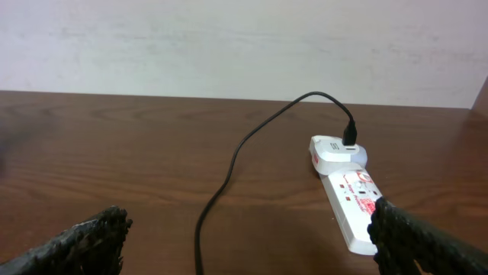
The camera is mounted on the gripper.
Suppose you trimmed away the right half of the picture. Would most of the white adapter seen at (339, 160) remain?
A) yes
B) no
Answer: B
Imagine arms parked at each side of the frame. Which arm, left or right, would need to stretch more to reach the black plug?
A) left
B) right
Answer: A
